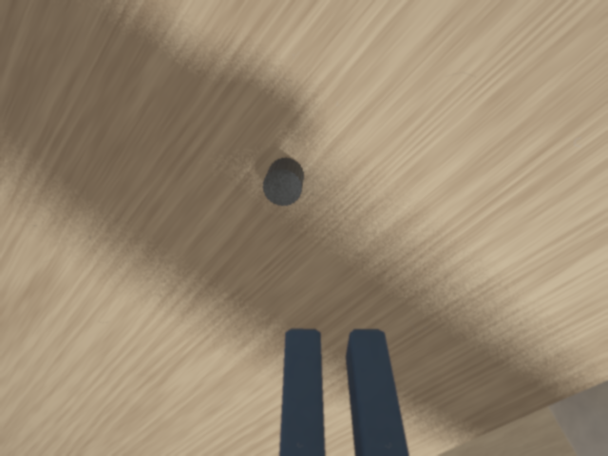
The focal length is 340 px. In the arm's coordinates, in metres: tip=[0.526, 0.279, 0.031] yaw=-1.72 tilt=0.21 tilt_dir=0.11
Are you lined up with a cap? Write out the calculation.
Cap: pixel (283, 181)
Spot straight below the gripper: (329, 191)
Gap right in the image ≈ -0.028 m
Gap up in the image ≈ 0.015 m
Image right, in the arm's axes = (cos(yaw), sin(yaw)) = (cos(-1.72), sin(-1.72)) = (-0.149, -0.989)
Image up, in the arm's axes = (-sin(yaw), cos(yaw)) = (0.989, -0.149)
Move = gap right × image right + gap up × image up = -0.028 × (-0.149, -0.989) + 0.015 × (0.989, -0.149) = (0.019, 0.025) m
New position = tip + move = (0.526, 0.279) + (0.019, 0.025) = (0.545, 0.304) m
Distance to move = √(0.019² + 0.025²) = 0.031 m
Lined up (within 0.02 m)? 0.031 ≥ 0.02, so no
